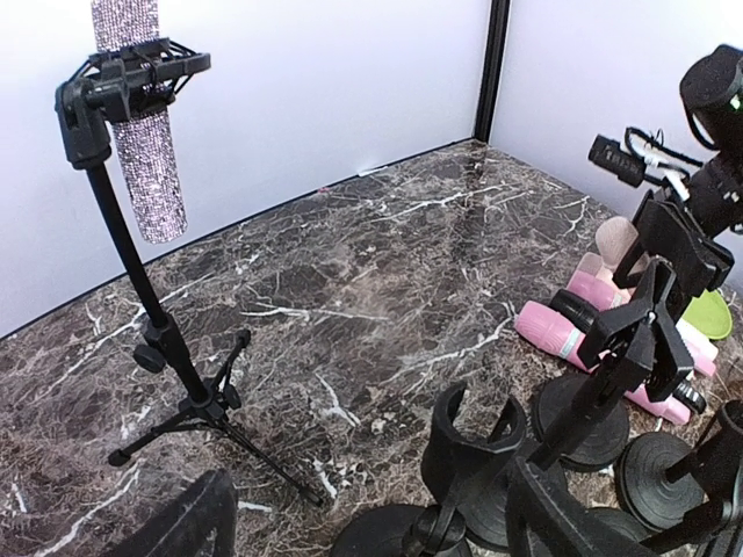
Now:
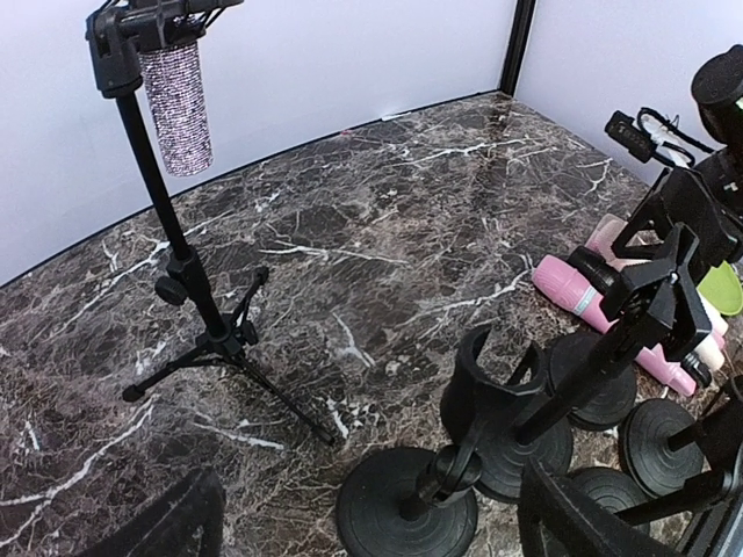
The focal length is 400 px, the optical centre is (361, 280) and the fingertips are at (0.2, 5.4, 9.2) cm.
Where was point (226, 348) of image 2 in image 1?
[209, 413]
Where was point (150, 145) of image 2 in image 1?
[121, 214]
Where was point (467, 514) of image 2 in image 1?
out of view
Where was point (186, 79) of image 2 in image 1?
[157, 146]
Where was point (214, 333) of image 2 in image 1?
[196, 398]
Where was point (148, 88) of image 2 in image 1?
[120, 156]
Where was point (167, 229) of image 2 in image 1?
[142, 297]
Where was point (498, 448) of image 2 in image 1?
[490, 499]
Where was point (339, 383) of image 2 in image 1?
[325, 444]
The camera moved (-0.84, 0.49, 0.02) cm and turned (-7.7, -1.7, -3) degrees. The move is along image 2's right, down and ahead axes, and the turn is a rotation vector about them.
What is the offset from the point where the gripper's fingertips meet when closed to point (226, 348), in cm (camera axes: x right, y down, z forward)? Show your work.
In image 1: (209, 413)
Lens distortion: too large to triangulate
Depth ≈ 30.3 cm
Right of the camera ≈ -10.8 cm
Down from the camera ≈ 5.5 cm
From the fingertips = (right, down, depth) − fingertips = (-10.8, 5.5, 30.3) − (0.2, 5.4, 9.2) = (-11.0, 0.1, 21.1) cm
Between the fingers? no
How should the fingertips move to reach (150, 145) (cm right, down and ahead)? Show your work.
In image 1: (121, 214)
Lens distortion: too large to triangulate
Depth ≈ 17.4 cm
Right of the camera ≈ -10.7 cm
Down from the camera ≈ -6.8 cm
From the fingertips = (right, down, depth) − fingertips = (-10.7, -6.8, 17.4) − (0.2, 5.4, 9.2) = (-10.9, -12.2, 8.2) cm
Between the fingers? no
